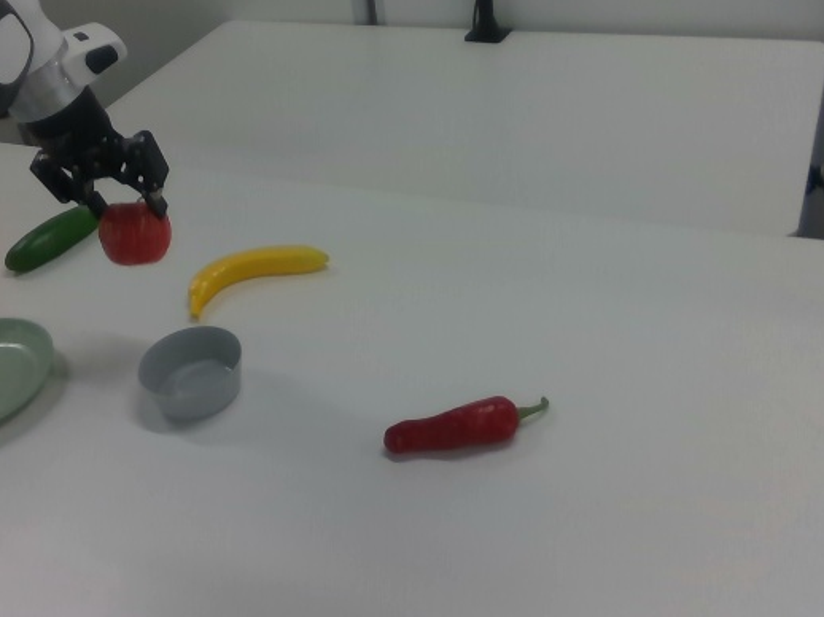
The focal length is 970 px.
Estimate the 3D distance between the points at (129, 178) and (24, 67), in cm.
20.0
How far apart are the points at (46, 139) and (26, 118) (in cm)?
3.4
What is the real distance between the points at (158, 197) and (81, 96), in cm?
14.2
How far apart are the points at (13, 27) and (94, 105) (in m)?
0.147
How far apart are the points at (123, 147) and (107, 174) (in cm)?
3.7
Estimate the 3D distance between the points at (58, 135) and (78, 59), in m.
0.081
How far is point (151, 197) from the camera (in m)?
1.048
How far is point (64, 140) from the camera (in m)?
0.962
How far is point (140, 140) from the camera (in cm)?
99.3
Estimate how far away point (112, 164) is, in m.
1.011
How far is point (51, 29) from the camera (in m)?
0.919
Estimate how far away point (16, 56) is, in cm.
84.0
